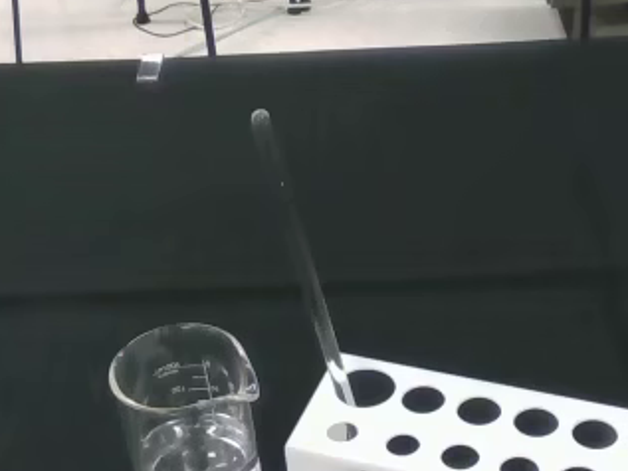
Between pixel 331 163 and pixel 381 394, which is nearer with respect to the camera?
pixel 381 394

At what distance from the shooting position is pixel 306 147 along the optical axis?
0.953 metres

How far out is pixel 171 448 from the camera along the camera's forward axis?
60.7cm

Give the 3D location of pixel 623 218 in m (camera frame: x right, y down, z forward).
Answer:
(0.218, -0.012, 0.846)

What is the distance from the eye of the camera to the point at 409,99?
100.2cm

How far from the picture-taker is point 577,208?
861mm

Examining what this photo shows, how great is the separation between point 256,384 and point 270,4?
2.370 metres

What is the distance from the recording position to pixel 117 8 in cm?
290.6

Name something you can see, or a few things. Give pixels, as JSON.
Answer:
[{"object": "thin glass rod", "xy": [300, 262]}, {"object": "small glass beaker", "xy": [187, 432]}]

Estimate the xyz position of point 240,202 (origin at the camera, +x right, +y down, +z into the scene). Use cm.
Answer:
(-5.3, -2.4, 89.7)

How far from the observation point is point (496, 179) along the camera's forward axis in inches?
35.39

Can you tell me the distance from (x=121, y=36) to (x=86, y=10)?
0.171m

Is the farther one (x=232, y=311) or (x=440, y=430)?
(x=232, y=311)

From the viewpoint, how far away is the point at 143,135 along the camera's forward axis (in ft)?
3.228

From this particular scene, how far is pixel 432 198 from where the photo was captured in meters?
0.883

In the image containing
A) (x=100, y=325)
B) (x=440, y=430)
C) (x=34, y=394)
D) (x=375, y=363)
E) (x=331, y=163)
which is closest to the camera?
(x=440, y=430)

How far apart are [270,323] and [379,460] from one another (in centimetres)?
23.7

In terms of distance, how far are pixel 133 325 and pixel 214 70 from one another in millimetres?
339
